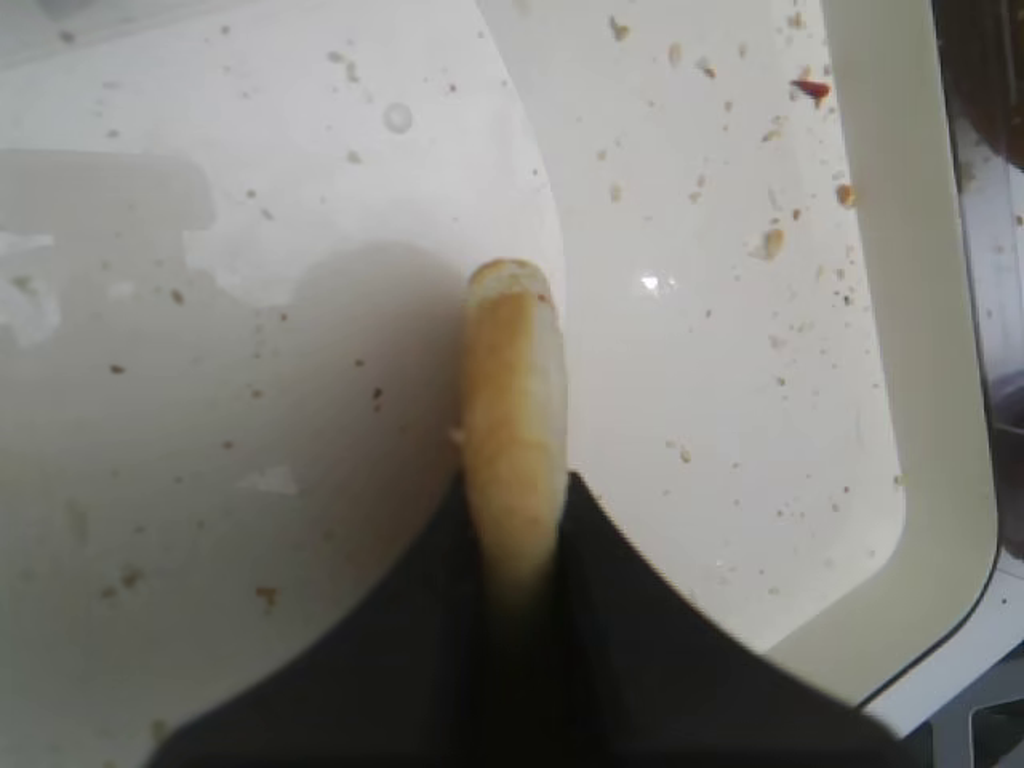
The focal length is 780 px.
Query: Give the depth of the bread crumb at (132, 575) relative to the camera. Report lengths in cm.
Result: 14.9 centimetres
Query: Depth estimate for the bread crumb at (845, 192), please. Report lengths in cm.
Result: 21.0 centimetres
